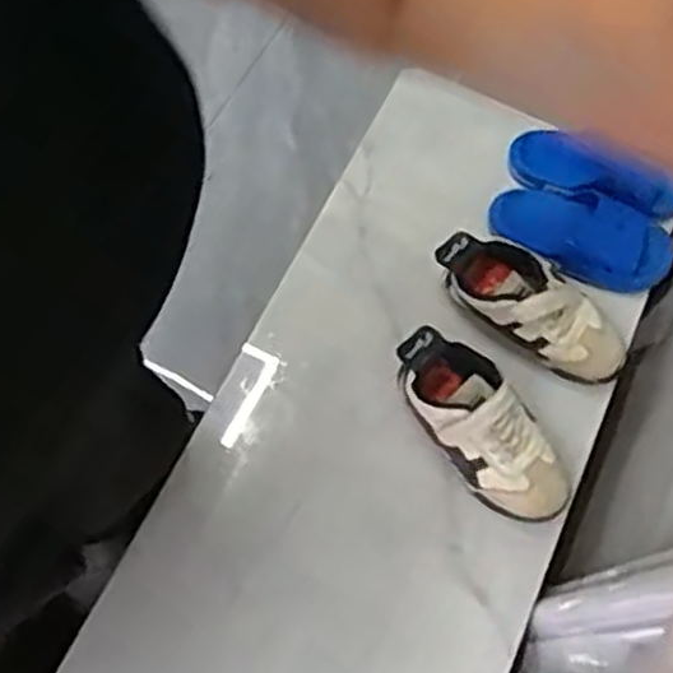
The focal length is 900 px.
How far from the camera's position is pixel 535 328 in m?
0.79

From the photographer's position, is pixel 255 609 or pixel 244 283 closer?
pixel 255 609

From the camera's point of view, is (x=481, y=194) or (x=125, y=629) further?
(x=481, y=194)

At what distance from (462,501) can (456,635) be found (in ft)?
0.35

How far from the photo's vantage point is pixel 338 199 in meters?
0.88

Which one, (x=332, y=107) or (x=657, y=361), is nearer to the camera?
(x=657, y=361)

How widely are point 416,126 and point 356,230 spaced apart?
12.4 centimetres

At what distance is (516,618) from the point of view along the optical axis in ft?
2.51

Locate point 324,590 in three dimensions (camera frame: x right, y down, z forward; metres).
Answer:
(-0.009, 0.215, 0.799)

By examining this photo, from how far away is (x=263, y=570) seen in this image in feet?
2.65

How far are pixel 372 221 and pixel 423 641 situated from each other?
1.246 feet

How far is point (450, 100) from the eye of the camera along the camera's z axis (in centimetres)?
89.5

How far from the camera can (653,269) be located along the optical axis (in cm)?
84.9

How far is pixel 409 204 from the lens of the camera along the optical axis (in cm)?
87.6

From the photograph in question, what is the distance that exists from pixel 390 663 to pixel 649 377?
1.144ft

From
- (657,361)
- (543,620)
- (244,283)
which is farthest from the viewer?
(244,283)

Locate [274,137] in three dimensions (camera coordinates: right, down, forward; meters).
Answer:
(-0.093, -0.302, 1.348)

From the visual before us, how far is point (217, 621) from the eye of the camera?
31.13 inches

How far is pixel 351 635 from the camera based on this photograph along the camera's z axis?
0.78 metres

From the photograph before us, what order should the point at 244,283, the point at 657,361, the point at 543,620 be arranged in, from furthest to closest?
the point at 244,283 > the point at 657,361 > the point at 543,620

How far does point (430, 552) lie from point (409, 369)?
16.0cm

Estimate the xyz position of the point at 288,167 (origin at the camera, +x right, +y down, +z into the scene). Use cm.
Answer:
(-7.2, -25.6, 135.4)

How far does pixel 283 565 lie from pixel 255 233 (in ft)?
2.12
